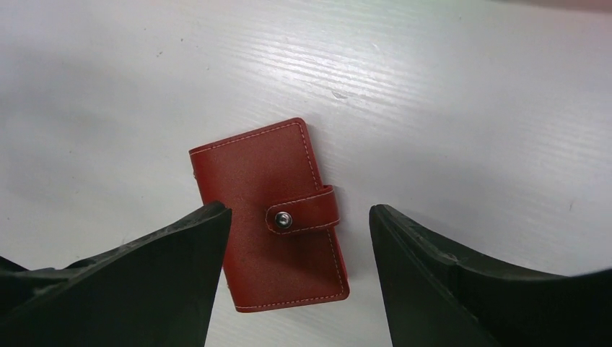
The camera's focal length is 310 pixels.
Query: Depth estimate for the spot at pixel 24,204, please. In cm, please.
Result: 24.3 centimetres.
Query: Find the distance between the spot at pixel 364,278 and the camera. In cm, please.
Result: 18.7 centimetres.
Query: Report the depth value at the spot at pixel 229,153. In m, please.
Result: 0.180 metres.
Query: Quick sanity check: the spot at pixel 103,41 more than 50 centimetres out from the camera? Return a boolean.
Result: False
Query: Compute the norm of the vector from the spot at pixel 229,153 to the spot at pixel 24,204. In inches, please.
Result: 7.5 inches.
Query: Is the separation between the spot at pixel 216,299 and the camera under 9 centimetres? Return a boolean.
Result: False
